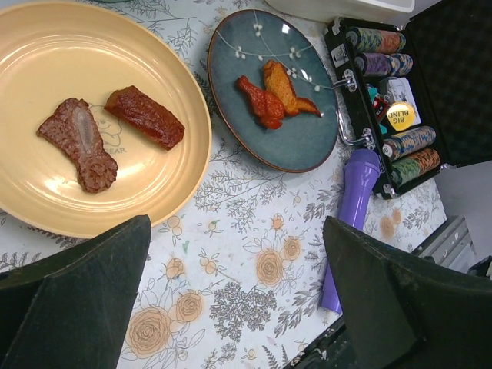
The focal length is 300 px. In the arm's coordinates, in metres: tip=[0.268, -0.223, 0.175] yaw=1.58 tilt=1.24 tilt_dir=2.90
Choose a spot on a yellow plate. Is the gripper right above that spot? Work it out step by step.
Yellow plate: at (64, 50)
Spot straight below the gripper: (139, 245)
Error right in the picture ≈ -0.086 m
Error up in the picture ≈ 0.160 m
Picture right, in the arm's axes = (cos(yaw), sin(yaw)) = (cos(1.58), sin(1.58)) = (-0.009, 1.000)
Picture up, in the arm's axes = (-sin(yaw), cos(yaw)) = (-1.000, -0.009)
Move = error right × picture right + error up × picture up = -0.086 × (-0.009, 1.000) + 0.160 × (-1.000, -0.009) = (-0.159, -0.087) m
Goal = tip + move = (0.268, -0.223) + (-0.159, -0.087) = (0.109, -0.310) m
Distance to move = √((-0.159)² + (-0.087)²) = 0.181 m
Lined up (within 0.02 m)? 0.181 ≥ 0.02, so no
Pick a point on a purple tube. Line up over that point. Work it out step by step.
Purple tube: at (363, 164)
Spot straight below the gripper: (139, 245)
Error right in the picture ≈ 0.288 m
Error up in the picture ≈ 0.125 m
Picture right, in the arm's axes = (cos(yaw), sin(yaw)) = (cos(1.58), sin(1.58)) = (-0.009, 1.000)
Picture up, in the arm's axes = (-sin(yaw), cos(yaw)) = (-1.000, -0.009)
Move = error right × picture right + error up × picture up = 0.288 × (-0.009, 1.000) + 0.125 × (-1.000, -0.009) = (-0.128, 0.287) m
Goal = tip + move = (0.268, -0.223) + (-0.128, 0.287) = (0.140, 0.064) m
Distance to move = √((-0.128)² + 0.287²) = 0.314 m
Lined up before the move (within 0.02 m)? 0.314 ≥ 0.02, so no
